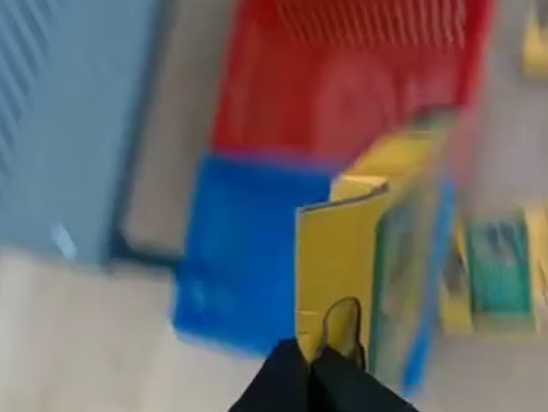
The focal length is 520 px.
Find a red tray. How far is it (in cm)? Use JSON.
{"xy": [353, 56], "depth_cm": 34.5}
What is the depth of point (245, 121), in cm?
35.2
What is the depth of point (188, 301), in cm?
32.4
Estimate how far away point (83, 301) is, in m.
0.427
